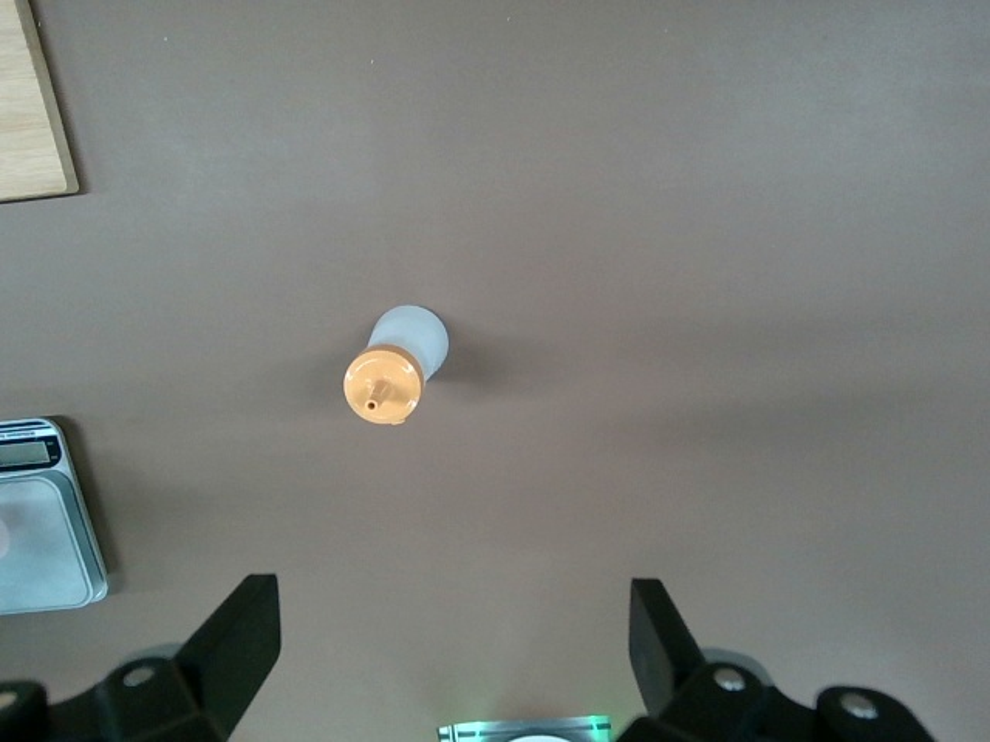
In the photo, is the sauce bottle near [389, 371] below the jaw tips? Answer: no
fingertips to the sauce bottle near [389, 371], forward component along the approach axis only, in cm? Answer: 25.0 centimetres
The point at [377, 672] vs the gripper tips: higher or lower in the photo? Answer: lower
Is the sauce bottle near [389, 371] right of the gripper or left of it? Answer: left
